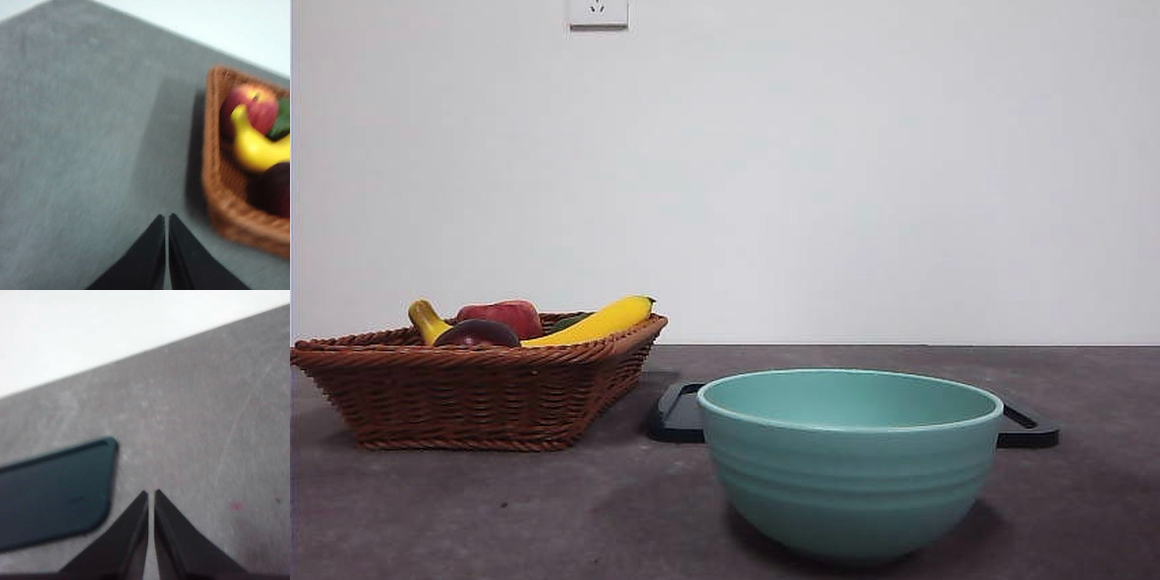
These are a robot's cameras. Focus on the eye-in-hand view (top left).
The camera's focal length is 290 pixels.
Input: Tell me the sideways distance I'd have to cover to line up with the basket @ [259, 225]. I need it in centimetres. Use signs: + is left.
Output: -6.9
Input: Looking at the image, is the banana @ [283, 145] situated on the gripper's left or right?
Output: right
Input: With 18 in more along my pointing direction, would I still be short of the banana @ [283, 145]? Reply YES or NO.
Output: NO
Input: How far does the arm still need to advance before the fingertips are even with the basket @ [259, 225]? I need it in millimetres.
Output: 83
